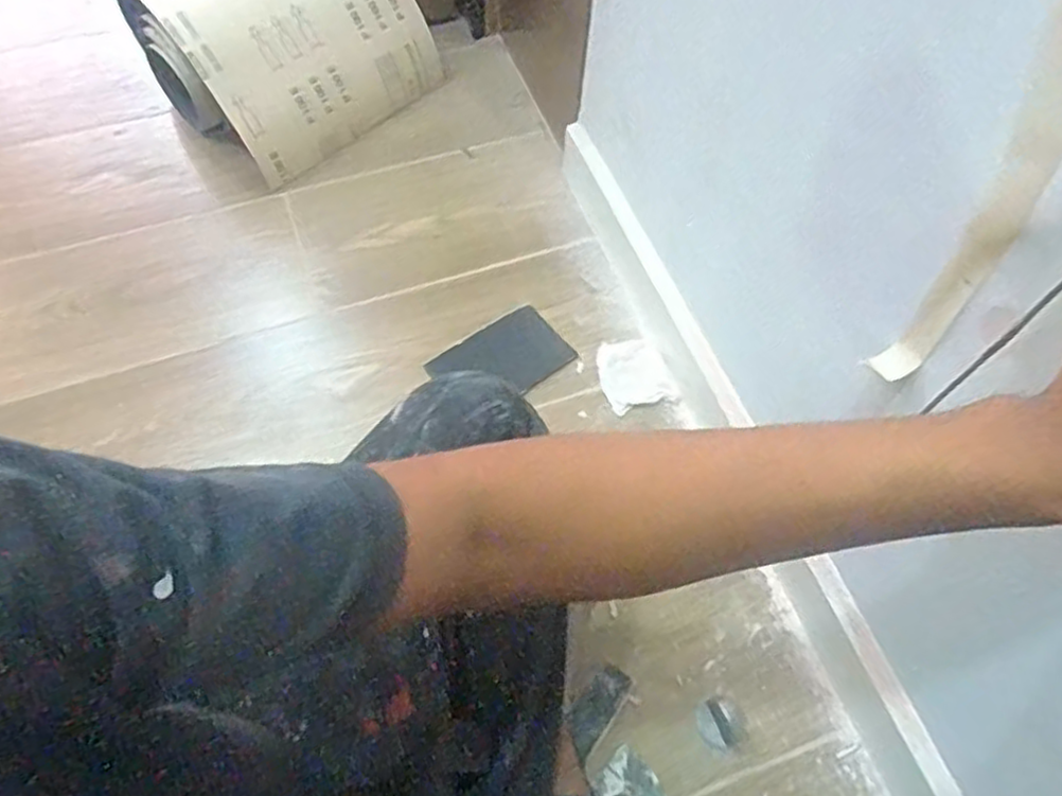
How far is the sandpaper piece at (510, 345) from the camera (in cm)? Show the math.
Opposite edges: (429, 377), (537, 311)
Actual span ~ 16.5 cm
Apparent span = sqrt((537 - 429)**2 + (377 - 311)**2) = 127 px
Focal length ~ 740 px
Distance = focal length * actual span / apparent span = 740 * 16.5 / 127 = 96.1 cm
